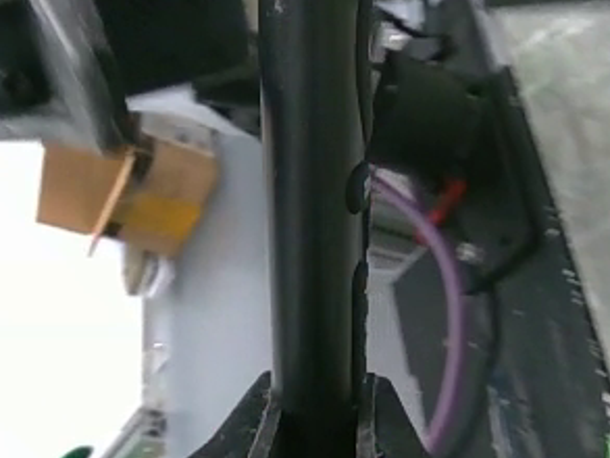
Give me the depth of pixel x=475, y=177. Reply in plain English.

Estimated at 44.2 cm.

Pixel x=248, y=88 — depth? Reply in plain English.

About 37.7 cm.

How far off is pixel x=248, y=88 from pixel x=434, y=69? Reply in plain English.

It's about 11.9 cm.

